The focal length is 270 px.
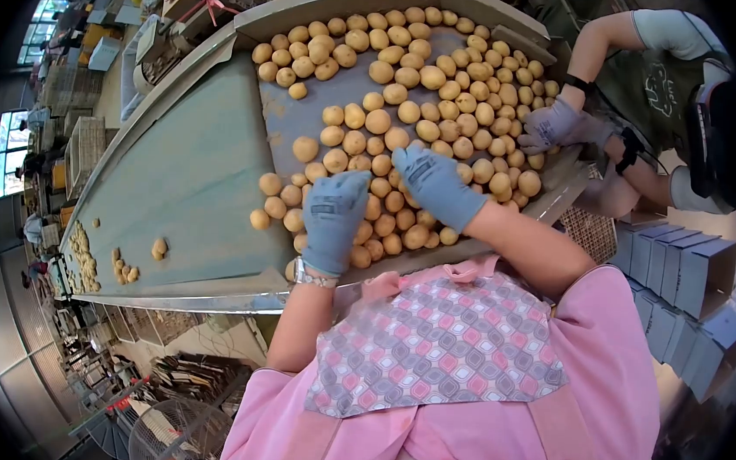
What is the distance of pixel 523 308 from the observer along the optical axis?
0.756ft

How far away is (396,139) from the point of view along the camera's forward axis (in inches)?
18.01

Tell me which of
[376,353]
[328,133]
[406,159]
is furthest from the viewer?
[328,133]

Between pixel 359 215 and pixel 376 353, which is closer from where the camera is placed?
pixel 376 353

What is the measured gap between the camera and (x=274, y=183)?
0.46m

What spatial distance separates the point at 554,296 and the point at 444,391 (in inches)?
10.32

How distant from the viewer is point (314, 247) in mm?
378

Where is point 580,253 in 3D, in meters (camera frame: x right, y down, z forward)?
(0.295, 0.030, 0.281)

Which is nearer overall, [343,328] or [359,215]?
[343,328]

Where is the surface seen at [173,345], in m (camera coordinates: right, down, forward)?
(-2.261, 1.325, 2.262)

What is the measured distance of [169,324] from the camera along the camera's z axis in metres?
1.07

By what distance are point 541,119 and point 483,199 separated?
25.4 cm

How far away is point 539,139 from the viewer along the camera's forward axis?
0.43 m

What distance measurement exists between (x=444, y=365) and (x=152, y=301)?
841mm

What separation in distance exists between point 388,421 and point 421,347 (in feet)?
0.26

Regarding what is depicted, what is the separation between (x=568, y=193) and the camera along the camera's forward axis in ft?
1.37

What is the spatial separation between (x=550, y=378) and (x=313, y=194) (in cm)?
36.9

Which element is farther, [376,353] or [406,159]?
[406,159]

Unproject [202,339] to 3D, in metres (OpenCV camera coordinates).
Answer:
(-1.610, 1.051, 2.064)

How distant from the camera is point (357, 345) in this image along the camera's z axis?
0.847 feet

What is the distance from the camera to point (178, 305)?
559 millimetres

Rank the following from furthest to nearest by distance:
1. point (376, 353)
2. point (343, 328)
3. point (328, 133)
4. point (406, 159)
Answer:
point (328, 133), point (406, 159), point (343, 328), point (376, 353)

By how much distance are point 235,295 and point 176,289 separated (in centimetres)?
31.0
